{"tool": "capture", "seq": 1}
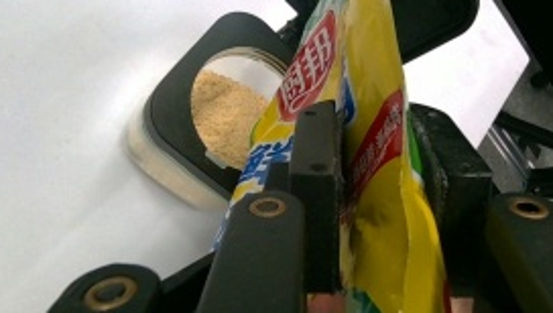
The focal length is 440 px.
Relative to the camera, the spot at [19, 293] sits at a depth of 22.5 cm.
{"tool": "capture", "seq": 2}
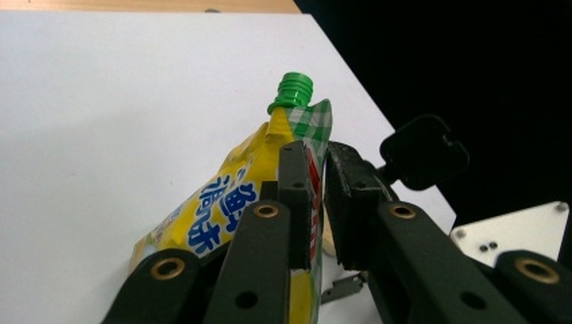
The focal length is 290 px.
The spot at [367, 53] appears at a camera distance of 100.2 cm.
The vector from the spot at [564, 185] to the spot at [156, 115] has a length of 122.2 cm.
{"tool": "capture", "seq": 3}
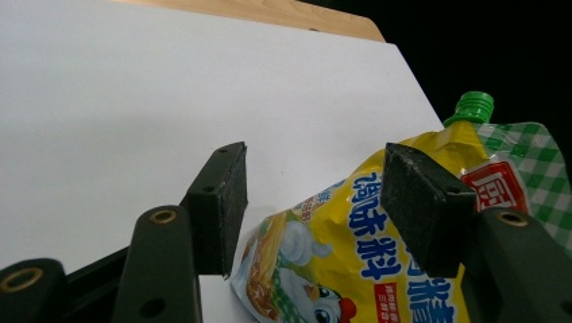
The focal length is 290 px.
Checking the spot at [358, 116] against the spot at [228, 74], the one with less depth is the spot at [228, 74].
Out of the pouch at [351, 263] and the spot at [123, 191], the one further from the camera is the spot at [123, 191].
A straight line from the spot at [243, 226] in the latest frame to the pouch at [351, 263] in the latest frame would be 11.6 cm long.
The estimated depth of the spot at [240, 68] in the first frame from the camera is 28.7 cm.
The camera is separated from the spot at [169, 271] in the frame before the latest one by 6.0 cm.
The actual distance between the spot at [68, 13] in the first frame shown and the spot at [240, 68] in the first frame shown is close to 10.0 cm.
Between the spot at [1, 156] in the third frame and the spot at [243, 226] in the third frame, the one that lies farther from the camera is the spot at [243, 226] in the third frame.
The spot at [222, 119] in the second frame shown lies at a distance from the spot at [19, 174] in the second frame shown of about 18.6 cm.
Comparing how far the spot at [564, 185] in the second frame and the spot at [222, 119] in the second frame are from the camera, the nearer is the spot at [222, 119] in the second frame.
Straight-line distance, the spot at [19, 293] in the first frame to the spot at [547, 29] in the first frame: 134.7 cm.
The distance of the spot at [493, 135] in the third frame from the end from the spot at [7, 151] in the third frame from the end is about 139.7 cm.
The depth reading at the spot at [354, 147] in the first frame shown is 9.8 cm.
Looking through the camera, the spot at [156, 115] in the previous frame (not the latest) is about 29.2 cm away.
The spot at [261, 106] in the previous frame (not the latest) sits 39.0 cm from the camera.
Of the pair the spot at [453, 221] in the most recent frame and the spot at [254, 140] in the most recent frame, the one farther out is the spot at [254, 140] in the most recent frame.
